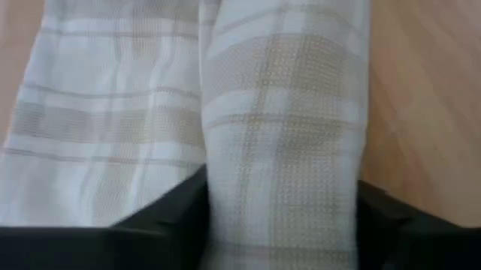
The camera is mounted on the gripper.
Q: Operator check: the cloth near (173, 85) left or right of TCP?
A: left
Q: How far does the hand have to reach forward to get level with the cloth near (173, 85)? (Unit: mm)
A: 45
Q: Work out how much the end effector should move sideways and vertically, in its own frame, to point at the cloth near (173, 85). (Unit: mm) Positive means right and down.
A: [-50, -36]
